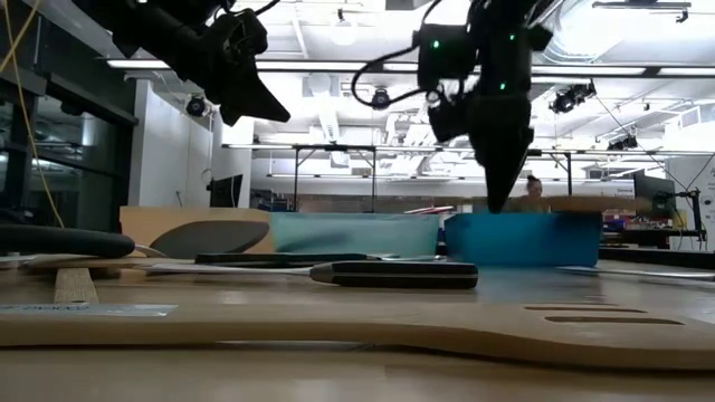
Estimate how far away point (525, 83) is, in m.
0.402
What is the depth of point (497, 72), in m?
0.412
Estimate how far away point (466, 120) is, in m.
0.354
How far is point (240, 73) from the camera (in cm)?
41.6
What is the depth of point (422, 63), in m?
0.435
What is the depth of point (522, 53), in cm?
41.1
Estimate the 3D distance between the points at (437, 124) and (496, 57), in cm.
9.8
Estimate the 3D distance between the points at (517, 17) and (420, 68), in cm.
12.4
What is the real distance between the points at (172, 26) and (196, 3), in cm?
4.4
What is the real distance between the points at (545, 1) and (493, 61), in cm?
10.1
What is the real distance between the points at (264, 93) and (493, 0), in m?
0.281
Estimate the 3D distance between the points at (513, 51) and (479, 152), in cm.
12.1
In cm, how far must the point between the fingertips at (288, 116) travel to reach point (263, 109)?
3.3
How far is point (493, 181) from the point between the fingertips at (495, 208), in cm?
3.4
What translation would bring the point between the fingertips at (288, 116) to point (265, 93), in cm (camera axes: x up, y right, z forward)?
2.5, -2.5, -1.5
